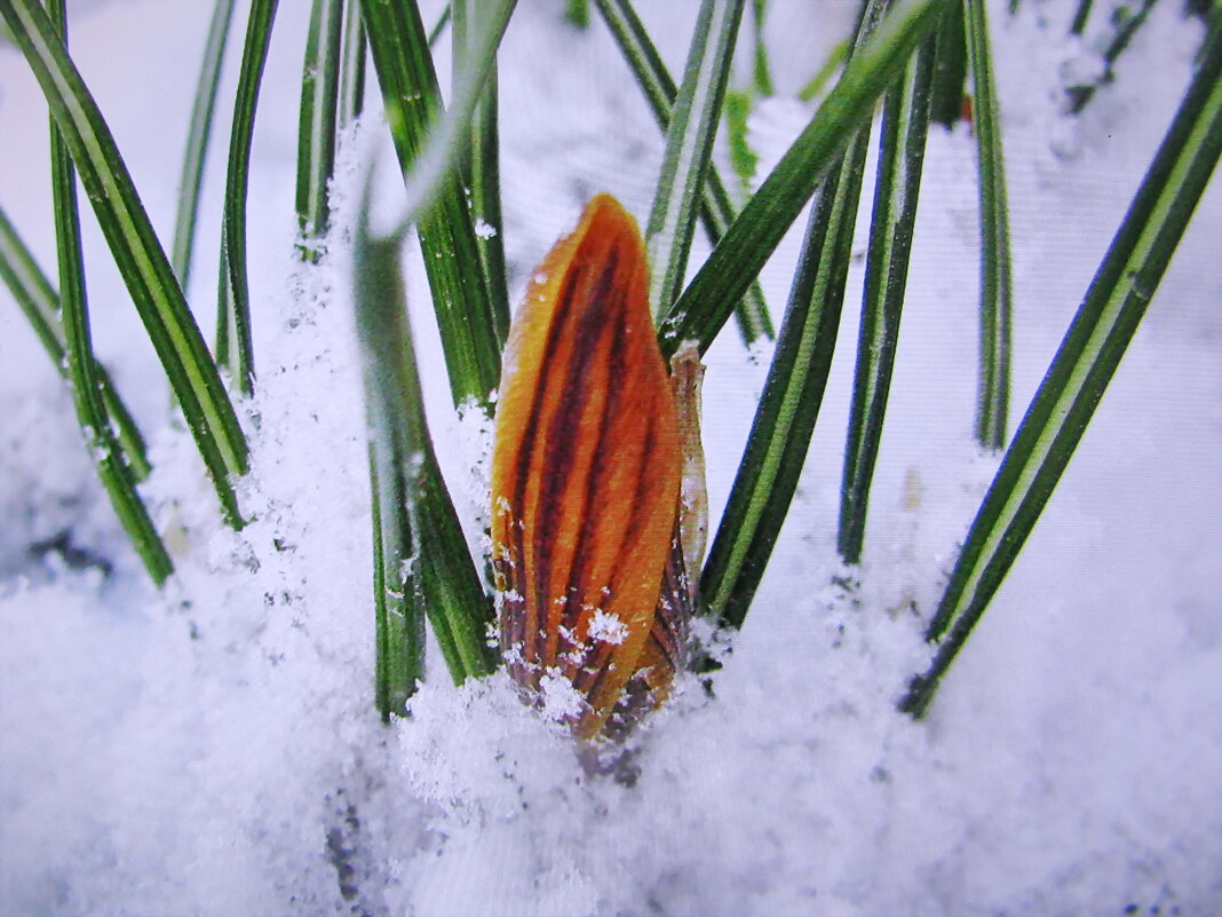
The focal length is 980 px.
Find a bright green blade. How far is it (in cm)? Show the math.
Position in the image: (883, 286)
Endpoints: (847, 561), (931, 37)
Apparent size = √((931 − 847)² + (561 − 37)²) = 531 px
Actual size ≈ 3.3 cm
Distance = focal length × actual size / apparent size = 980 × 3.3 / 531 = 6.1 cm
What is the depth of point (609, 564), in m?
0.049
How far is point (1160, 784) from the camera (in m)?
0.077
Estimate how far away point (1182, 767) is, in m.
0.078
